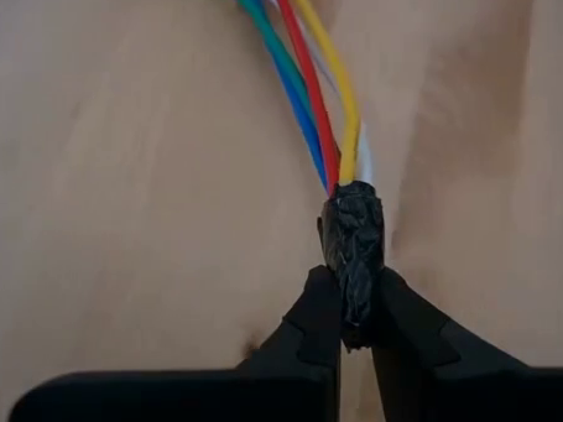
Prompt: Depth to pixel <463, 338>, please.
Response: 64 mm

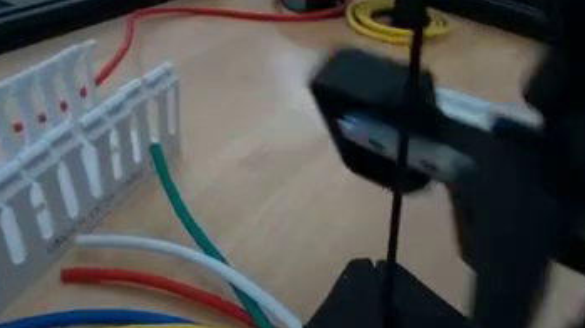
Prompt: Depth to pixel <269, 89>, please.
Response: 347 mm

